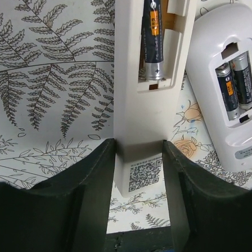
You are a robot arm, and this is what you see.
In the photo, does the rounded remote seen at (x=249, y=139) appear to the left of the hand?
no
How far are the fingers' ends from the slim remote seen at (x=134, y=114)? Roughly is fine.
0.03 metres
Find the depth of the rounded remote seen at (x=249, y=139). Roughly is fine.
0.17 metres
